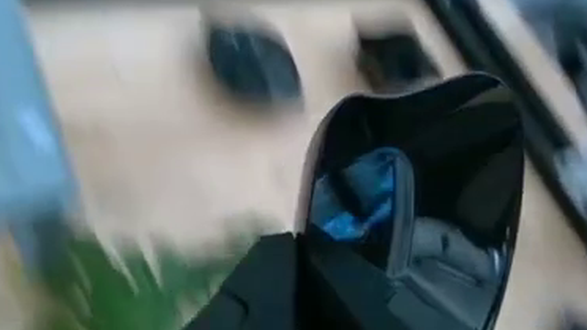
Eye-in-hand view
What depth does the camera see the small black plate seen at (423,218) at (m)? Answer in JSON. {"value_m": 0.138}
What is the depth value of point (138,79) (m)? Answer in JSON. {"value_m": 0.404}
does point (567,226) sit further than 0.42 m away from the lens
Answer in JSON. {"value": true}
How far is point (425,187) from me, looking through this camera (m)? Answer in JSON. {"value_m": 0.138}
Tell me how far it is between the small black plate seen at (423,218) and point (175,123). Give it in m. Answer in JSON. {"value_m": 0.298}
